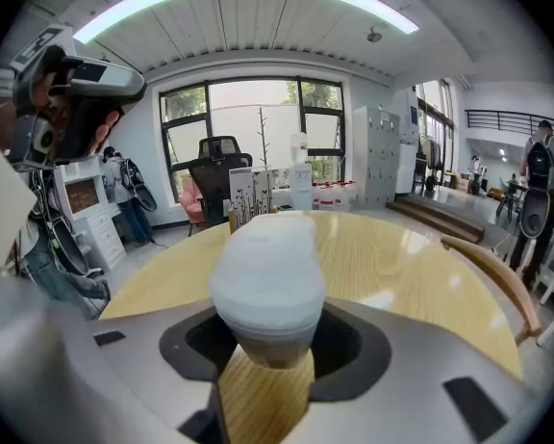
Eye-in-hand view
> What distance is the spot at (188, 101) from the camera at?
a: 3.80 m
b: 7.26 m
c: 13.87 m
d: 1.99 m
d
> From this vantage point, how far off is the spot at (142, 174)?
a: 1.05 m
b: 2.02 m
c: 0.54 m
b
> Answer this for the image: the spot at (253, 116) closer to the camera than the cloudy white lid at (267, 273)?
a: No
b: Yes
a
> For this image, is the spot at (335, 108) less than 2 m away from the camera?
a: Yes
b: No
b
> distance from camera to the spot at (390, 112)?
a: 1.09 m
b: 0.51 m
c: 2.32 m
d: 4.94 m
c
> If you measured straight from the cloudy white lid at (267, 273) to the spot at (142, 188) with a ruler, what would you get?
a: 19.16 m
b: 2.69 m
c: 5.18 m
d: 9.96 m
b
